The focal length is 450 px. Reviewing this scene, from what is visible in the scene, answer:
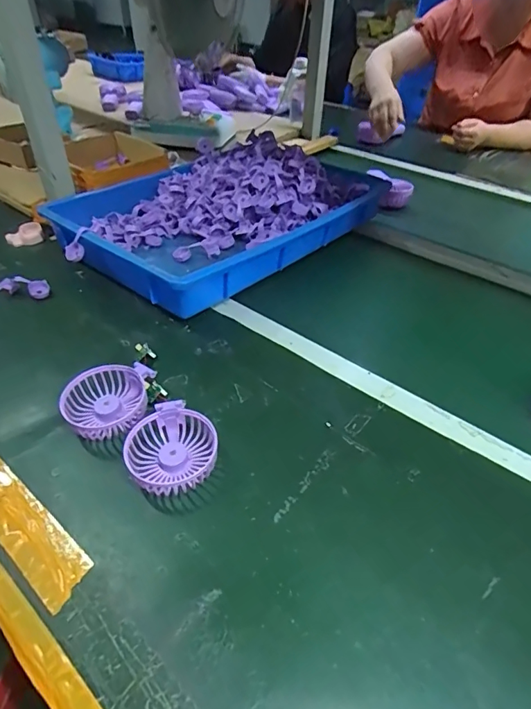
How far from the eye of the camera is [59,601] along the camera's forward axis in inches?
14.71

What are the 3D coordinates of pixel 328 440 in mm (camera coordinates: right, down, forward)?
(67, 93, 488)

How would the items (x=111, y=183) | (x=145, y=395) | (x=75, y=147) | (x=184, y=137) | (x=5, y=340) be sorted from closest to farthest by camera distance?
(x=145, y=395)
(x=5, y=340)
(x=111, y=183)
(x=75, y=147)
(x=184, y=137)

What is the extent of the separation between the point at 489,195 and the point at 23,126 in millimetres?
1120

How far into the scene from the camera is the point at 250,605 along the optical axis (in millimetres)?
370

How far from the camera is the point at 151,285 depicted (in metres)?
0.634

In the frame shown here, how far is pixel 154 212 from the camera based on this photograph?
82.2 centimetres

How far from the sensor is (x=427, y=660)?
337 mm

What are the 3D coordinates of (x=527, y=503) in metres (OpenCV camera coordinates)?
(0.247, 0.140, 0.428)

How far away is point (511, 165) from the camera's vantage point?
127.6 centimetres

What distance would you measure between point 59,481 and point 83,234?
38.7cm

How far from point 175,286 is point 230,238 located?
0.237 meters

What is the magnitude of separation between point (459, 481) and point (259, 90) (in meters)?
1.437

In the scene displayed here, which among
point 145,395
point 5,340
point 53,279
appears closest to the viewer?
point 145,395

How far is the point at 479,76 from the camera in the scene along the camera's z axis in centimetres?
127.0

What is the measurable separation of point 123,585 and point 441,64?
5.029 ft

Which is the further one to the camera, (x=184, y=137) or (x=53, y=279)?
(x=184, y=137)

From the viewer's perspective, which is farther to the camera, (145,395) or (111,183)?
(111,183)

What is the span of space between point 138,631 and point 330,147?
47.95 inches

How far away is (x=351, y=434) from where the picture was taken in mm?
496

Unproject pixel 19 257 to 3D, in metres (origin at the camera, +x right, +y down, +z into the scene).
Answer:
(-0.424, -0.167, 0.783)

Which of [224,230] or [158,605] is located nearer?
[158,605]

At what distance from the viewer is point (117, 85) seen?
4.916 ft
